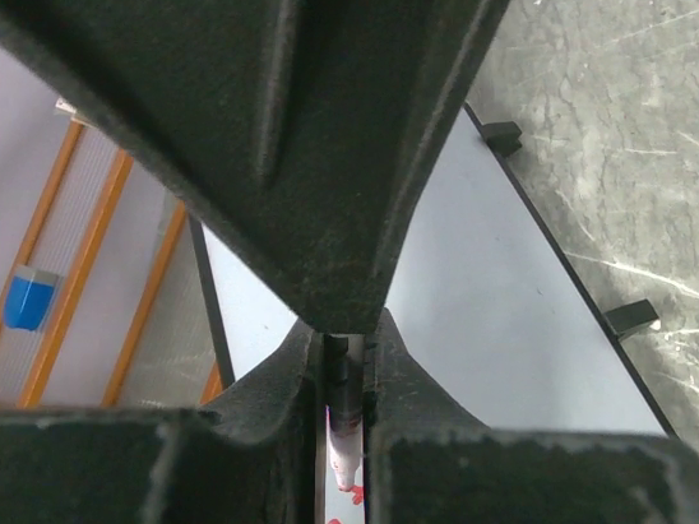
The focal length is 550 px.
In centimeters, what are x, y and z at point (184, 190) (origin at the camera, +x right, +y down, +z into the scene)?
(-2.4, -1.0, 8.2)

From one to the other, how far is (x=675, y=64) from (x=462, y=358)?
9.58 inches

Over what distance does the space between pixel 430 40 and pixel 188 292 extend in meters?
0.58

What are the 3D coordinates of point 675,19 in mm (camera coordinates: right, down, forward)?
(215, -160, 347)

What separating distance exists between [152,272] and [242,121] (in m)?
0.62

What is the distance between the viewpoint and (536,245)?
0.33 m

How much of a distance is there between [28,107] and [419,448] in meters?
0.68

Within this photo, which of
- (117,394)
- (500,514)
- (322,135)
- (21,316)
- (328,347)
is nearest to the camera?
(500,514)

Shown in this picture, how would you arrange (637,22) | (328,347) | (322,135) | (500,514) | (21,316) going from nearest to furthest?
(500,514) → (322,135) → (328,347) → (637,22) → (21,316)

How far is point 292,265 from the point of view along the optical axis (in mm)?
94

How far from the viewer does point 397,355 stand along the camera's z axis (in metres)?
0.11

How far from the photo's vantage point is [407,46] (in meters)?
0.07

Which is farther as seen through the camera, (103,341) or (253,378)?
(103,341)

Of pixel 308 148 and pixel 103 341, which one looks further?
pixel 103 341

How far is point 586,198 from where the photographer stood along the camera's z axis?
0.35 m

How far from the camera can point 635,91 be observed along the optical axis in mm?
351

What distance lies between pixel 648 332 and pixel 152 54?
31.9cm

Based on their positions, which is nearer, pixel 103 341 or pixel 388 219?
pixel 388 219

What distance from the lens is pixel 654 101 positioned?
342 millimetres

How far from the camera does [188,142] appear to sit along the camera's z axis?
7.7cm

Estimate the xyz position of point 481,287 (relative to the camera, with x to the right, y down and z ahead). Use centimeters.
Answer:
(7.3, 1.4, 30.1)

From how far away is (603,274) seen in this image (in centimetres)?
33.4

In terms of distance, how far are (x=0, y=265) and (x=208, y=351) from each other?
8.88 inches
